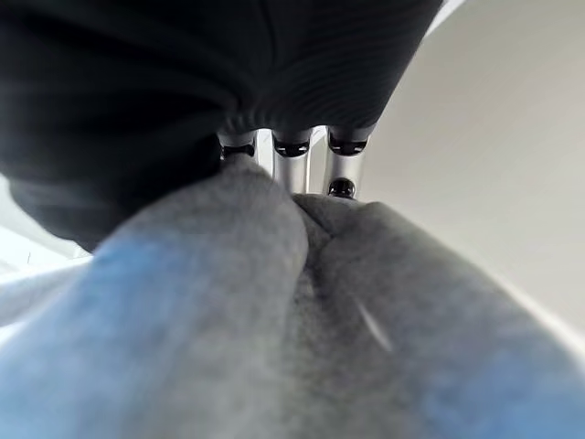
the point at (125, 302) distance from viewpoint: 6 cm
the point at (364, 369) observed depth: 6 cm
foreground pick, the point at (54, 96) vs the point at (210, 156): The point at (54, 96)
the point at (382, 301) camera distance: 7 cm
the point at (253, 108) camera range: 8 cm
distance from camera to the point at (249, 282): 7 cm
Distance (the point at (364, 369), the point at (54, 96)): 8 cm
